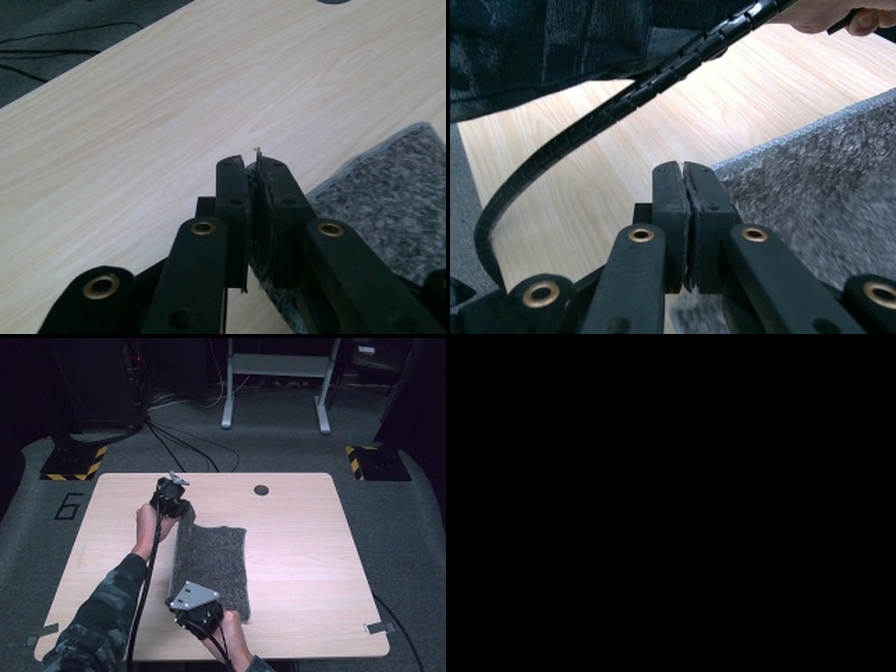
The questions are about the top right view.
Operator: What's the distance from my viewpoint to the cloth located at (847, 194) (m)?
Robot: 0.257 metres.
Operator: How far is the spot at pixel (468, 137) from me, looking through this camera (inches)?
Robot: 10.5 inches.
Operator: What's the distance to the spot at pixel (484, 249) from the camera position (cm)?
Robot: 20.5 centimetres.
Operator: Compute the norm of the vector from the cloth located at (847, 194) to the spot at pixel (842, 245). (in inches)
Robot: 1.9 inches.
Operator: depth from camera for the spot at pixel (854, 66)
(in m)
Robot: 0.422 metres.
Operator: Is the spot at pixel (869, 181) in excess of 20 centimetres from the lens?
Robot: Yes.
